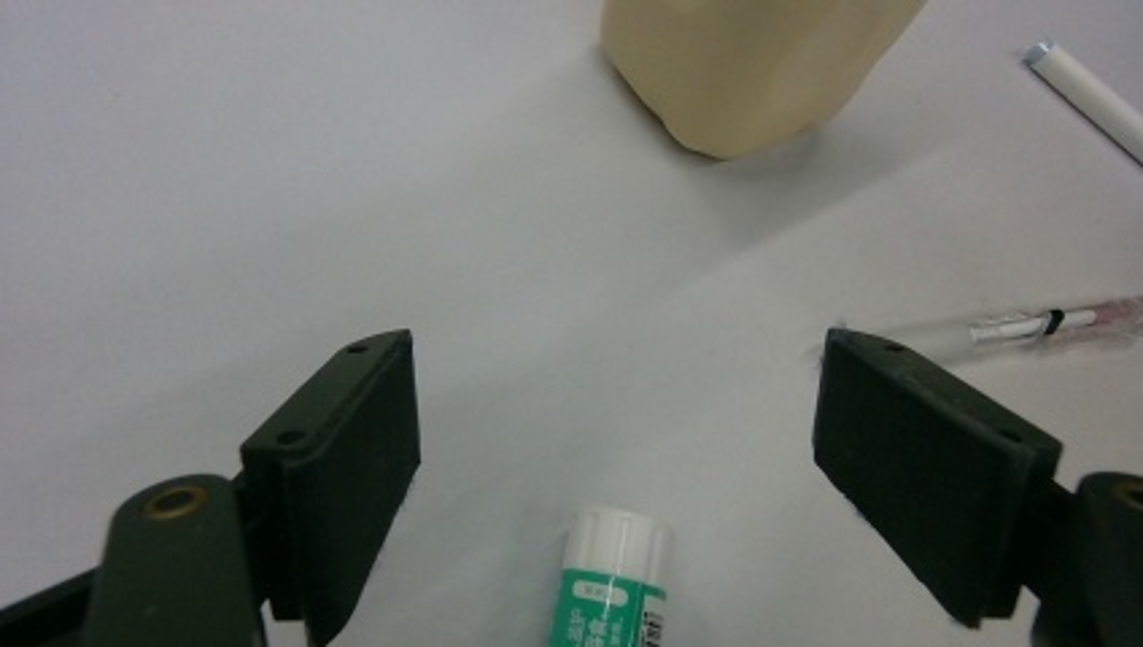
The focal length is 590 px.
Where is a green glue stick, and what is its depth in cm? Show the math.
Position in the image: (613, 594)
Endpoints: (565, 575), (662, 585)
Size in pixels = sqrt((662 - 565)^2 + (585 - 575)^2) = 98 px
Real size ≈ 2.1 cm
Depth = focal length * real size / size in pixels = 590 * 2.1 / 98 = 12.6 cm
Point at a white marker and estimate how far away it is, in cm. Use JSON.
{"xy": [1060, 71], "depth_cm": 27.8}
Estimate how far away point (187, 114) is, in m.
0.19
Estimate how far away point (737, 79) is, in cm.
18.2
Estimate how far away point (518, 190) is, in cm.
20.1
